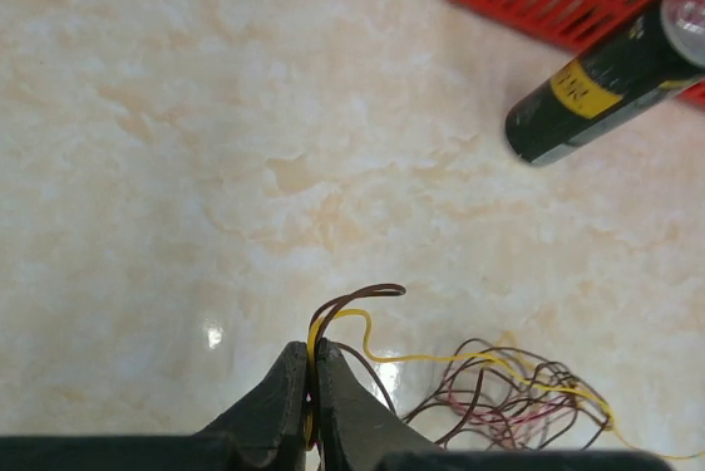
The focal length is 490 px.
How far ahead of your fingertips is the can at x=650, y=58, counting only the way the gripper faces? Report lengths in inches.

7.9 inches

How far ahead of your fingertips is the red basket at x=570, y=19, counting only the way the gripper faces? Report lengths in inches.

13.2 inches

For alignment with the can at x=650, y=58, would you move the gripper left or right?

Right

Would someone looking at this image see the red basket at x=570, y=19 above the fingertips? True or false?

True

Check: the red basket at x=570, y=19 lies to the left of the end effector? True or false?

False

